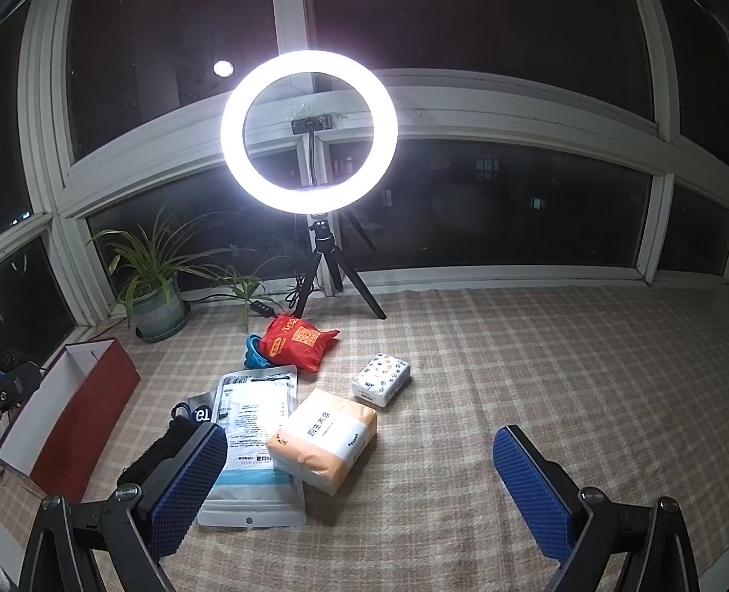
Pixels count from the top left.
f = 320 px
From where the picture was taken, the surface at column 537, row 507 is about 6.6 cm away.
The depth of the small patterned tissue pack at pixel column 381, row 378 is 41.0 cm.
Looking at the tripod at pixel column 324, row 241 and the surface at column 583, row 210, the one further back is the surface at column 583, row 210.
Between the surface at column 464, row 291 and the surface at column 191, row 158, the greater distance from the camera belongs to the surface at column 464, row 291.
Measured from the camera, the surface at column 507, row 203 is 62.0 cm away.
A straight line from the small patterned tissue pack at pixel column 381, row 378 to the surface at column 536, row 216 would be 52.1 cm long.
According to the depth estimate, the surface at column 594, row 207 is 60.6 cm from the camera.
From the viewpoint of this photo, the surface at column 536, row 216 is 63.1 cm away.
